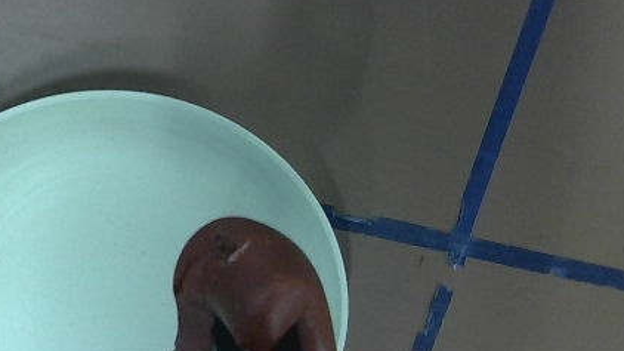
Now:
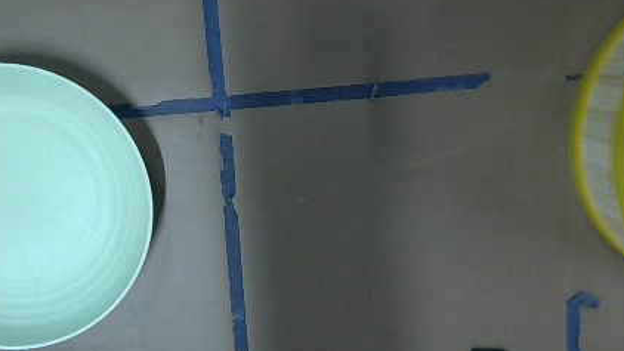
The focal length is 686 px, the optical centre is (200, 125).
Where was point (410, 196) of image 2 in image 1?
out of view
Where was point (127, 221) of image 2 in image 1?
out of view
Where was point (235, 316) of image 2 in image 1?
out of view
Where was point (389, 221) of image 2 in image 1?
out of view
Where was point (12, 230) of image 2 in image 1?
[92, 335]
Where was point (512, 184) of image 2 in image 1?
out of view
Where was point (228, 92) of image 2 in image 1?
[474, 233]
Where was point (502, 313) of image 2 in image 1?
out of view
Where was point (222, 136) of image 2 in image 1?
[440, 289]
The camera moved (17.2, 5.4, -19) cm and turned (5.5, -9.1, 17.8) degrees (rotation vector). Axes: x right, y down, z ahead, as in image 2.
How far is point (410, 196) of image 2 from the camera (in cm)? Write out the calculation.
Same point in image 1: out of view, so can't triangulate
Depth ≈ 49.0 cm
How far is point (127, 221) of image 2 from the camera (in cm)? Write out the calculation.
Same point in image 1: out of view, so can't triangulate
Depth ≈ 48.4 cm
